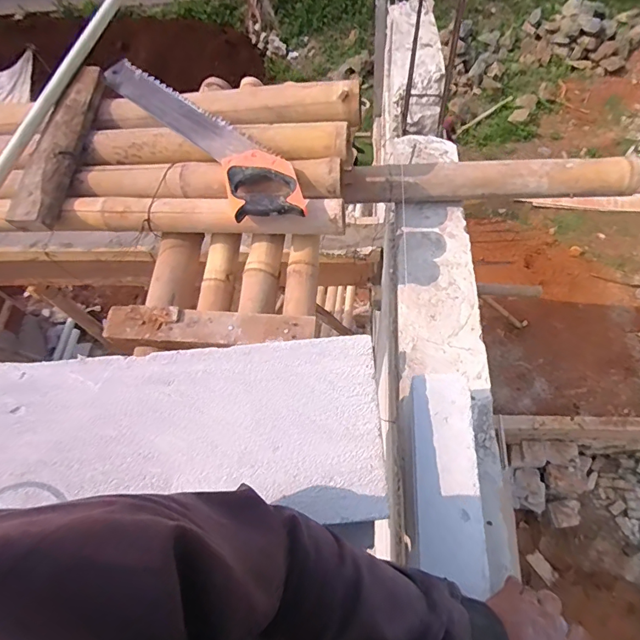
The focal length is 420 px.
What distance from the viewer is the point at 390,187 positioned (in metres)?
0.90

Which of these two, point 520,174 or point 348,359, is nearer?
point 348,359

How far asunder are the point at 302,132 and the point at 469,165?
36.2cm

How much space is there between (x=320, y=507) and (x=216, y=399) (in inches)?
6.42

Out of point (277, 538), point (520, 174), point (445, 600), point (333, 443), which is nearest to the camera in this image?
point (277, 538)

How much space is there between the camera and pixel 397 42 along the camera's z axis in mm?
1193

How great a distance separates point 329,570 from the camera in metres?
0.33

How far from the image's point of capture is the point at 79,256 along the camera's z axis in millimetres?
1705

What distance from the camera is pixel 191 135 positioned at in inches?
29.82

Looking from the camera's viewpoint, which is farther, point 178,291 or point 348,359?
point 178,291

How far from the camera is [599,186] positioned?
0.83m

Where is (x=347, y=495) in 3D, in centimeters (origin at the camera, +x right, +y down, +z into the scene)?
(2.8, 17.7, 43.0)

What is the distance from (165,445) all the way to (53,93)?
716mm

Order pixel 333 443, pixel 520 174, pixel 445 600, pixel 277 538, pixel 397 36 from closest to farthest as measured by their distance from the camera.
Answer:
pixel 277 538, pixel 445 600, pixel 333 443, pixel 520 174, pixel 397 36

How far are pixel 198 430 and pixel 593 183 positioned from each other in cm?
87.5

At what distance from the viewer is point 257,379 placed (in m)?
0.49

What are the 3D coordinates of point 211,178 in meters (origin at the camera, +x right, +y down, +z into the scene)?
(-0.181, -0.237, 0.719)

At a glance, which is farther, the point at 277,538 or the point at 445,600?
the point at 445,600

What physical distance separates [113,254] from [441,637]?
69.12 inches

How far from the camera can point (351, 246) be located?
1.50 m

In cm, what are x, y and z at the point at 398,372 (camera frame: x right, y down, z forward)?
(14.5, 9.6, 77.5)

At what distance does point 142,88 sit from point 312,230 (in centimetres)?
45.9

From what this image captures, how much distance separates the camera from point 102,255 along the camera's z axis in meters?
1.73
